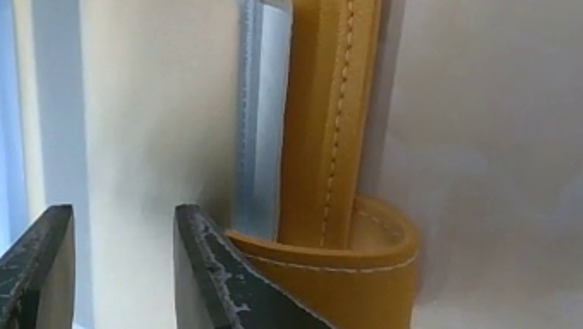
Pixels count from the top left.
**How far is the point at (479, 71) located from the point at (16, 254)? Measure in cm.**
Approximately 7.7 cm

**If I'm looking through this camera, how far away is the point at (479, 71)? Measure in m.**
Approximately 0.123 m

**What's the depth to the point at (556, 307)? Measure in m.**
Approximately 0.130 m

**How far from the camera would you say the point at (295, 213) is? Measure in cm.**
Approximately 14.2 cm

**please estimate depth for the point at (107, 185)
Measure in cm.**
Approximately 16.0 cm

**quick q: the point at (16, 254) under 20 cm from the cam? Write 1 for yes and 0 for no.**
1

